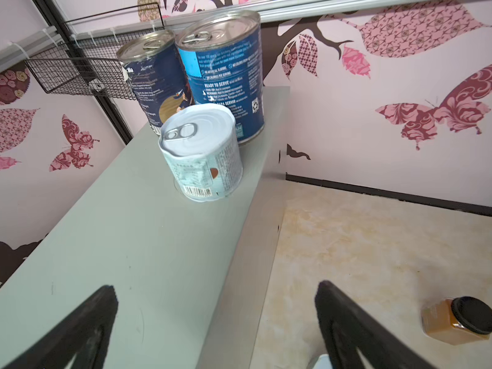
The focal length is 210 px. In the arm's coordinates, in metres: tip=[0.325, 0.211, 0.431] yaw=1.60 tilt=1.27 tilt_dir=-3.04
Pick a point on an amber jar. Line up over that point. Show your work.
Amber jar: pixel (460, 320)
Spot straight below the gripper: (235, 328)
Gap right in the picture: about 0.298 m
Gap up in the picture: about 0.040 m
Picture right, in the arm's axes = (cos(yaw), sin(yaw)) = (cos(1.60), sin(1.60)) = (-0.029, 1.000)
Picture up, in the arm's axes = (-sin(yaw), cos(yaw)) = (-1.000, -0.029)
Move = gap right * picture right + gap up * picture up = 0.298 * (-0.029, 1.000) + 0.040 * (-1.000, -0.029) = (-0.049, 0.297) m
New position = tip + move = (0.325, 0.211) + (-0.049, 0.297) = (0.276, 0.508) m
Length of the move = sqrt((-0.049)^2 + 0.297^2) = 0.301 m
Lined up to begin with (within 0.02 m)? 0.301 >= 0.02, so no
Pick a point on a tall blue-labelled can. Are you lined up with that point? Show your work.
Tall blue-labelled can: pixel (220, 49)
Spot straight below the gripper: (235, 328)
Gap right in the picture: about 0.018 m (as if seen from straight overhead; perspective puts the point's pixel left of the landing spot)
Gap up in the picture: about 0.168 m
Picture right, in the arm's axes = (cos(yaw), sin(yaw)) = (cos(1.60), sin(1.60)) = (-0.029, 1.000)
Picture up, in the arm's axes = (-sin(yaw), cos(yaw)) = (-1.000, -0.029)
Move = gap right * picture right + gap up * picture up = 0.018 * (-0.029, 1.000) + 0.168 * (-1.000, -0.029) = (-0.169, 0.013) m
New position = tip + move = (0.325, 0.211) + (-0.169, 0.013) = (0.156, 0.224) m
Length of the move = sqrt((-0.169)^2 + 0.013^2) = 0.169 m
Lined up (within 0.02 m)? 0.169 >= 0.02, so no
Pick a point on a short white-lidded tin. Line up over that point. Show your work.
Short white-lidded tin: pixel (197, 142)
Spot straight below the gripper: (235, 328)
Gap right in the picture: about -0.014 m
Gap up in the picture: about 0.115 m
Picture right, in the arm's axes = (cos(yaw), sin(yaw)) = (cos(1.60), sin(1.60)) = (-0.029, 1.000)
Picture up, in the arm's axes = (-sin(yaw), cos(yaw)) = (-1.000, -0.029)
Move = gap right * picture right + gap up * picture up = -0.014 * (-0.029, 1.000) + 0.115 * (-1.000, -0.029) = (-0.115, -0.017) m
New position = tip + move = (0.325, 0.211) + (-0.115, -0.017) = (0.210, 0.194) m
Length of the move = sqrt((-0.115)^2 + (-0.017)^2) = 0.116 m
Lined up to begin with (within 0.02 m)? 0.116 >= 0.02, so no
